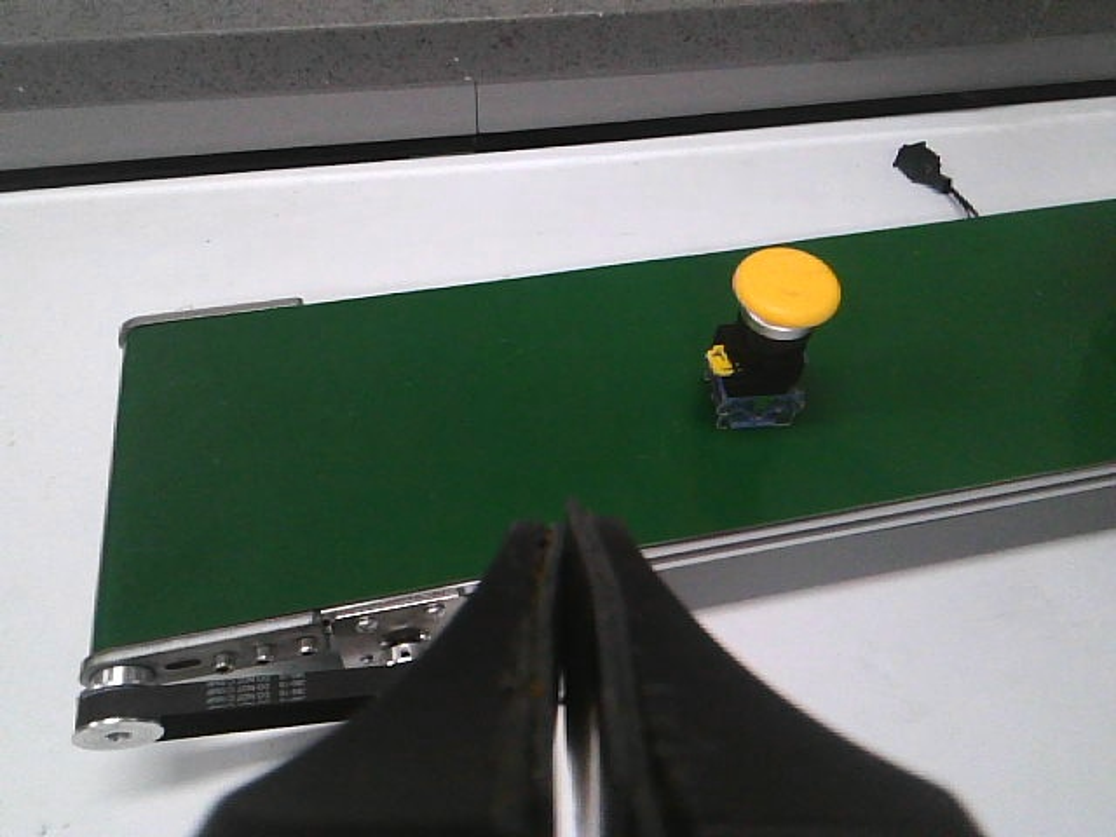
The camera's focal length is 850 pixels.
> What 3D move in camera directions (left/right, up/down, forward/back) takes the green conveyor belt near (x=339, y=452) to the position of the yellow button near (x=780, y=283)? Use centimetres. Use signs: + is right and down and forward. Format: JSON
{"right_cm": 17, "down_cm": -6, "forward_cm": -3}
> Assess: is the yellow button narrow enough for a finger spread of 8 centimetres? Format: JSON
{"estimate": true}
